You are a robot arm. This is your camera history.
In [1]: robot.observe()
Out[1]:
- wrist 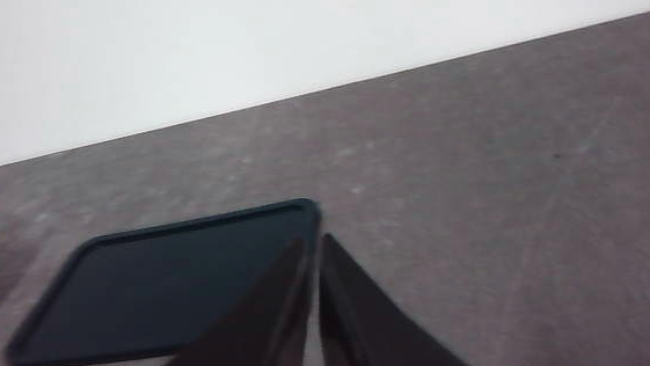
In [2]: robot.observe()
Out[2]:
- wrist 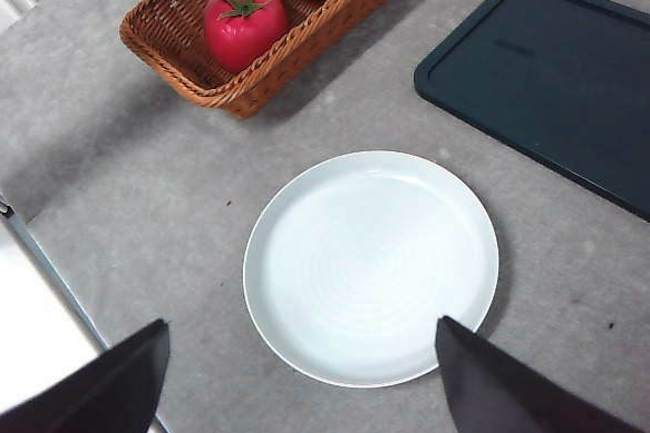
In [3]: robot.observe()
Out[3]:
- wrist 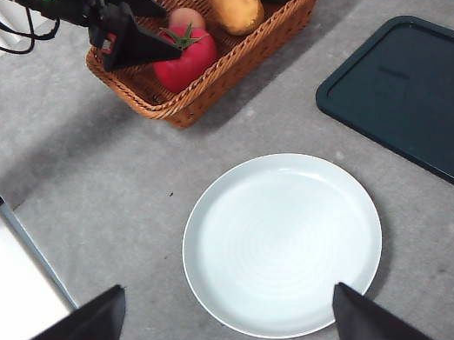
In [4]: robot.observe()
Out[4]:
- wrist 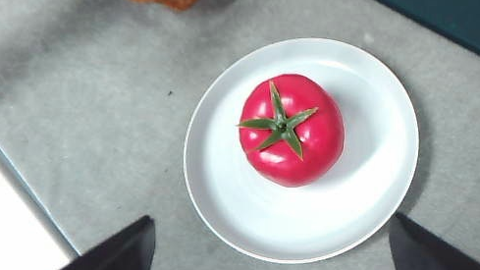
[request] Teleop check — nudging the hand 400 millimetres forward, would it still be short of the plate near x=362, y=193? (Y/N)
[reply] N
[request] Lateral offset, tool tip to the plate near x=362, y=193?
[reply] 66 millimetres to the right
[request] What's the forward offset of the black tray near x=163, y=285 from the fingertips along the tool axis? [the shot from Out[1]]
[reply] 275 millimetres
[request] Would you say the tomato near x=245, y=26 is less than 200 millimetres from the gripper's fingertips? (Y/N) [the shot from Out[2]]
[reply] N
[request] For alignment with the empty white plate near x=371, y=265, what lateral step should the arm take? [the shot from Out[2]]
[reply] 52 millimetres to the right
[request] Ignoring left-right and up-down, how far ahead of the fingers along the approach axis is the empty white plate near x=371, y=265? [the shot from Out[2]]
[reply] 231 millimetres
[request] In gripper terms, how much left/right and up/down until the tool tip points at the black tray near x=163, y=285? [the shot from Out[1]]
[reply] 129 millimetres to the left, then 225 millimetres down
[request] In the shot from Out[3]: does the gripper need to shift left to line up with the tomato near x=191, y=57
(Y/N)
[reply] Y
